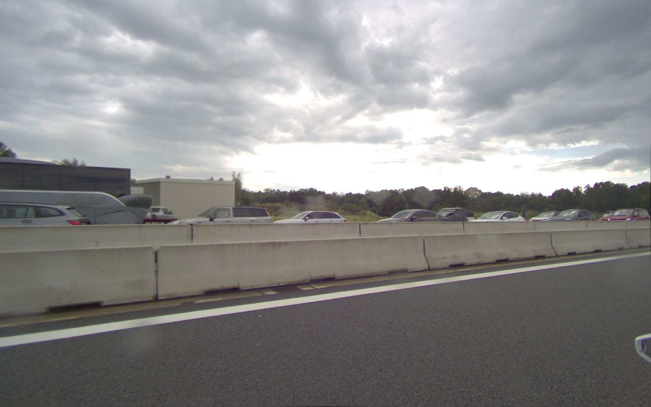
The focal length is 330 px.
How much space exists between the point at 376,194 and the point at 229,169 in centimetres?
5210

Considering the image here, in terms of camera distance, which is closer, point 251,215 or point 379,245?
point 379,245

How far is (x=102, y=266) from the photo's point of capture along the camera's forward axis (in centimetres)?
503

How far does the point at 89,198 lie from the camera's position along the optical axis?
16.3 m

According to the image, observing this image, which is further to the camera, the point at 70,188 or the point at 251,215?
the point at 70,188

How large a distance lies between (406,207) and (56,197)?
6342 cm

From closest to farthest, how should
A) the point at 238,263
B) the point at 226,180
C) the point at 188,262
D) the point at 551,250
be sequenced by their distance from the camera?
the point at 188,262 < the point at 238,263 < the point at 551,250 < the point at 226,180

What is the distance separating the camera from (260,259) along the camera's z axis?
626cm

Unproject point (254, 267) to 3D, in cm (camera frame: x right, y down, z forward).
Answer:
(-136, 110, 617)

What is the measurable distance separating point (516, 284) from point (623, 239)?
1184cm

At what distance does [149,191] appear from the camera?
57.8 ft

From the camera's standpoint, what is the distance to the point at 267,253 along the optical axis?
6.35 metres

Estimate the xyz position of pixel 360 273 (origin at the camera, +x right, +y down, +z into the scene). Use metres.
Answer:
(0.72, 1.42, 7.31)

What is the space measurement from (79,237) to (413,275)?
27.1 ft

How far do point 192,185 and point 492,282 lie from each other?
2031cm

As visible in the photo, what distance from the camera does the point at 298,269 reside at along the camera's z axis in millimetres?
6586

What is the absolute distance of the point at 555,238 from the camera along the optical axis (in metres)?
11.7

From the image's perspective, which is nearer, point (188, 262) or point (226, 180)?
point (188, 262)

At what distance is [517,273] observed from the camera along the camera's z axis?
7613mm

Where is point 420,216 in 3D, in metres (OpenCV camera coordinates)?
(4.03, 0.46, 14.53)

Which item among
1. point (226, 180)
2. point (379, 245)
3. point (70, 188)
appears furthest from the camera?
point (226, 180)

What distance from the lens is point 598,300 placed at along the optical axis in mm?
5485

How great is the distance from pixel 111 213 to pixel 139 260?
13.9m
